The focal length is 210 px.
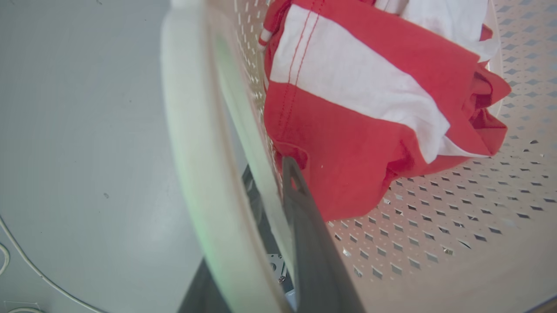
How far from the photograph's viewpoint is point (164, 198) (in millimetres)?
471

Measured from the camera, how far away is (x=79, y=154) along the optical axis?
1.407 ft

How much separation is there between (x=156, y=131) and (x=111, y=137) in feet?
0.30

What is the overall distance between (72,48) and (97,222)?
0.36 meters

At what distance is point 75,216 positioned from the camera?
0.45 metres

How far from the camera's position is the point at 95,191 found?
0.45 m

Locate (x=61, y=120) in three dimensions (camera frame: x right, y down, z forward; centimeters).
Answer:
(-43.3, -6.0, 40.7)

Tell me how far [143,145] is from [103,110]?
0.10m

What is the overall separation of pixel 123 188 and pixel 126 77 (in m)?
0.24

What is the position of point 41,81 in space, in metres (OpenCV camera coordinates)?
(-0.456, -0.132, 0.385)

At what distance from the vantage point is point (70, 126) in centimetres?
41.3

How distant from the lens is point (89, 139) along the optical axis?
0.42m

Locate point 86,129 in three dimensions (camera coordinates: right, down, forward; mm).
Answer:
(-387, -42, 419)

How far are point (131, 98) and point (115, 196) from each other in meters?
0.22

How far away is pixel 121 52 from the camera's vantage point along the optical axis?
0.40m

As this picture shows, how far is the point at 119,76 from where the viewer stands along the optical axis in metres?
0.41

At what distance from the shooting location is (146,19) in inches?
15.31

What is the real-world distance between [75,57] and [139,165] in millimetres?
237
